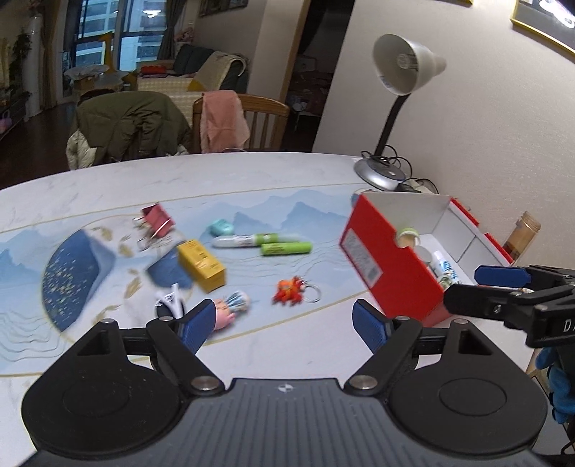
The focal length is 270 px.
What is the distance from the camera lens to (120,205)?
0.427 m

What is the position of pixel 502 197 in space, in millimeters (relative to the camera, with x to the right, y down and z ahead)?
(647, -126, 595)

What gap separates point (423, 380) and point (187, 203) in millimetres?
477

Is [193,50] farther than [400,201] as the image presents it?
Yes

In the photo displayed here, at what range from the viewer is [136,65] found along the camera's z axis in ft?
10.885

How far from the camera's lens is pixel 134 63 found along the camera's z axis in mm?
3285

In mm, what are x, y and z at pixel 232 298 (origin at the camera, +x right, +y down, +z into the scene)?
(-63, 71, 318)

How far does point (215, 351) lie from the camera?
0.925 ft

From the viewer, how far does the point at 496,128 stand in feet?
1.844

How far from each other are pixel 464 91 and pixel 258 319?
87.9 cm

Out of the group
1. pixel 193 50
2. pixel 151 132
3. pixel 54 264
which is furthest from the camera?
pixel 193 50

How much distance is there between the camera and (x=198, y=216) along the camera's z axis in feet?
1.480

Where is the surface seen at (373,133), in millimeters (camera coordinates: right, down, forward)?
(366, -435, 1000)

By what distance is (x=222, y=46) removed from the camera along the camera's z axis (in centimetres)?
224.5

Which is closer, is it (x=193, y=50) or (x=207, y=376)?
(x=207, y=376)

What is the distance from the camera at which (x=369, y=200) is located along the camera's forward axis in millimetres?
422

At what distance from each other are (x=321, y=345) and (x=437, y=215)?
41.6 cm

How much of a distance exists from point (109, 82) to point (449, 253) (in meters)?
3.805

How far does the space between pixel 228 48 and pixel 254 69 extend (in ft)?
2.277

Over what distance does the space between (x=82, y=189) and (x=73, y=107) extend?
413.9cm

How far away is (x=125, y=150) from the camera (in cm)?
107.4

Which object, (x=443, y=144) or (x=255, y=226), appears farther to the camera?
(x=443, y=144)

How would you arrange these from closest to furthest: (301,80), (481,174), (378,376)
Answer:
1. (378,376)
2. (481,174)
3. (301,80)
